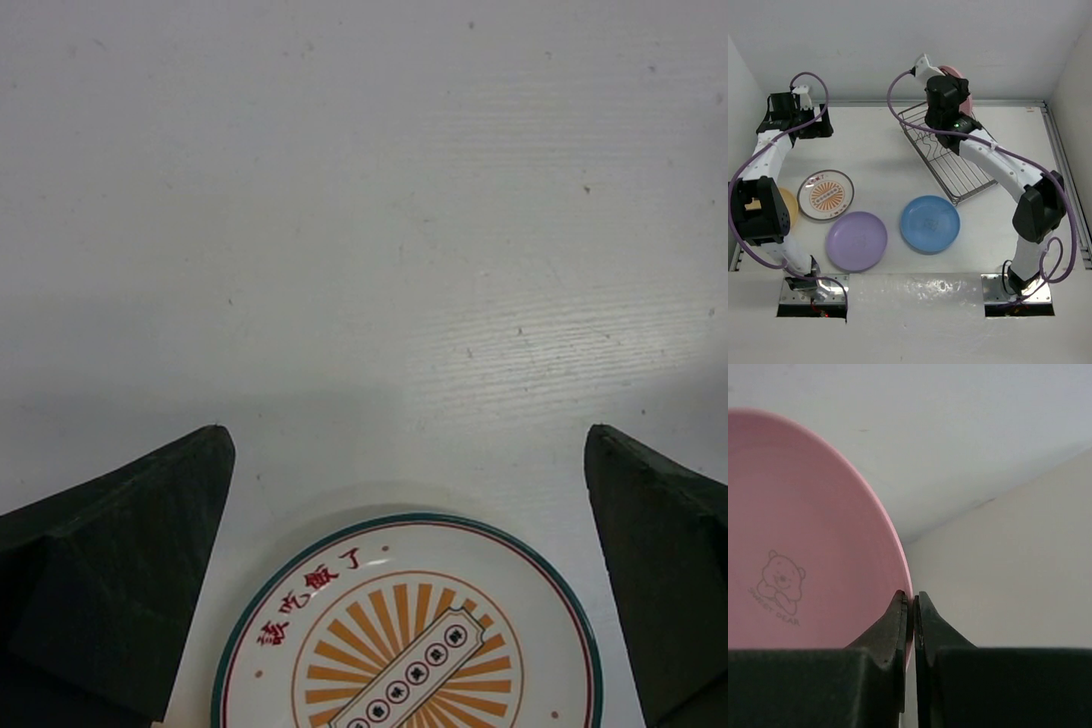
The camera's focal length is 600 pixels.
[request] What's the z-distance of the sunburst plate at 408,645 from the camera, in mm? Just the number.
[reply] 311
